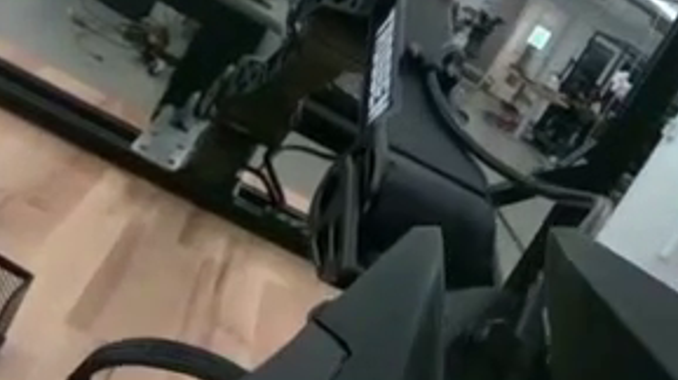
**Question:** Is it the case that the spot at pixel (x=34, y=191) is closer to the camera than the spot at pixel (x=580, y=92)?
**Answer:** yes

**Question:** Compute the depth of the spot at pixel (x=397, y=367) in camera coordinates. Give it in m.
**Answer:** 0.068 m

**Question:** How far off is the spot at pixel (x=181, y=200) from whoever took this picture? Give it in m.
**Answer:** 0.817 m

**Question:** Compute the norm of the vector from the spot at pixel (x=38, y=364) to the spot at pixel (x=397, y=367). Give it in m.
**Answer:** 0.475 m

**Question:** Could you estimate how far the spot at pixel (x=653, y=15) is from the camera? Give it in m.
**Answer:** 4.799 m

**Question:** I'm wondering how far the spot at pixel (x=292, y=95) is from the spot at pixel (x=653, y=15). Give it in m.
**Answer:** 4.710 m

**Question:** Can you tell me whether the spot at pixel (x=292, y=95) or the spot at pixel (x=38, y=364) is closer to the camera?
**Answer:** the spot at pixel (x=38, y=364)

